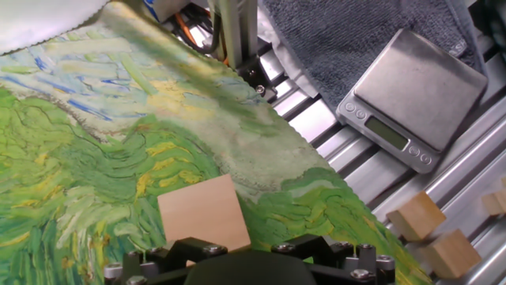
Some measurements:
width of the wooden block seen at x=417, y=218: 40mm
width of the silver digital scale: 101mm
